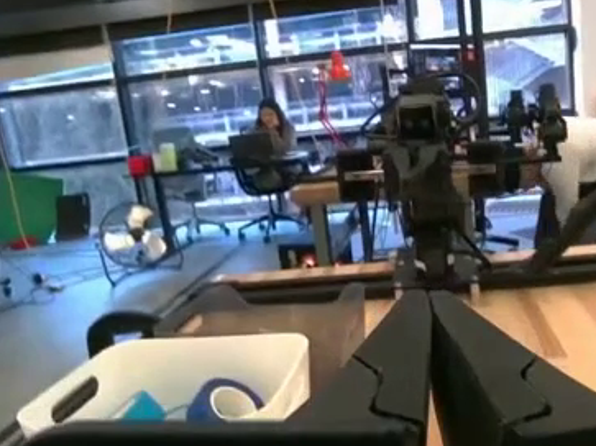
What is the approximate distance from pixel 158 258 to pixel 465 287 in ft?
12.936

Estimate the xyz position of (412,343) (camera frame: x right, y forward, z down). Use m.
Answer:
(0.017, 0.078, 0.018)

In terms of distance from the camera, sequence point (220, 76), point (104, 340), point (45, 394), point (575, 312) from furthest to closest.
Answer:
point (220, 76) > point (104, 340) > point (575, 312) > point (45, 394)

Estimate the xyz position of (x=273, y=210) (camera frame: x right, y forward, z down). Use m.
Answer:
(-0.184, 4.528, -0.103)

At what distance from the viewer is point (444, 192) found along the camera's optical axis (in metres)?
0.569

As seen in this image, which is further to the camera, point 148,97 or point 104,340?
point 148,97

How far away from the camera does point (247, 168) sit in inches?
159.34

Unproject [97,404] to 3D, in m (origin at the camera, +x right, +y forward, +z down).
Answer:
(-0.170, 0.491, 0.157)

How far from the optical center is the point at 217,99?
4.646 metres

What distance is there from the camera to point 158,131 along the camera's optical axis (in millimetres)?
4831

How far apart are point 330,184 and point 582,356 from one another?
1.612 meters

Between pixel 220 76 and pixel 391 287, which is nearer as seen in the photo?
pixel 391 287

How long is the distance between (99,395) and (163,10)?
15.218ft

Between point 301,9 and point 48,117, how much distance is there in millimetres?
2449

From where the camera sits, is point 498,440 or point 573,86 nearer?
point 498,440

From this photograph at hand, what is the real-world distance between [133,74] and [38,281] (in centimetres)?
185.5

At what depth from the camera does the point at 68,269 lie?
4519mm

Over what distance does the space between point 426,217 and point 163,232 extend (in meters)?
3.966

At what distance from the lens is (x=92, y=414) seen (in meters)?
0.483

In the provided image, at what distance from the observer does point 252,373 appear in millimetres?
493

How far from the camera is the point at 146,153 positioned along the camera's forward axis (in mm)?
4844

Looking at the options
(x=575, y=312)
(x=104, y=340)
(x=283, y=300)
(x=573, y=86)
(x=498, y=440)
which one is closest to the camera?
(x=498, y=440)

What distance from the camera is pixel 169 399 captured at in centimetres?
51.5
